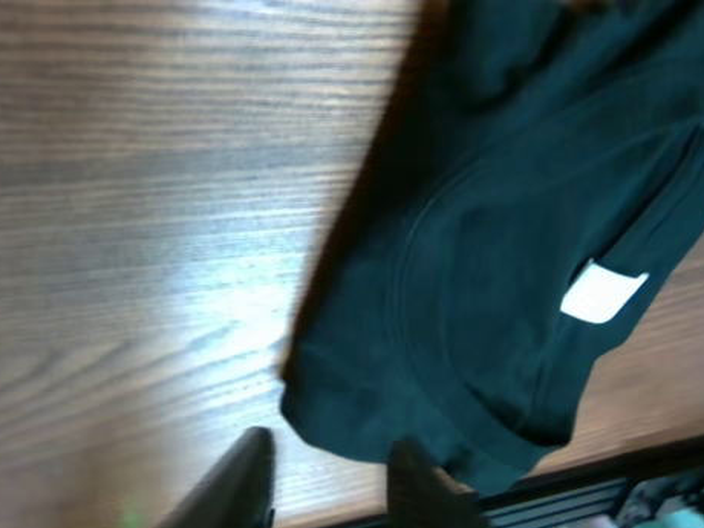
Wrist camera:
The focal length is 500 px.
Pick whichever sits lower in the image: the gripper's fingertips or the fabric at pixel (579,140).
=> the gripper's fingertips
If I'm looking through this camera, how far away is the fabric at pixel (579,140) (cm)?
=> 17.6
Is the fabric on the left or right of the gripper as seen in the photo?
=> right
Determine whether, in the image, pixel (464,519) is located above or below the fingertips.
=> below
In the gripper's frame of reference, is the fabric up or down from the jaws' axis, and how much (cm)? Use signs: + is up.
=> +3.8
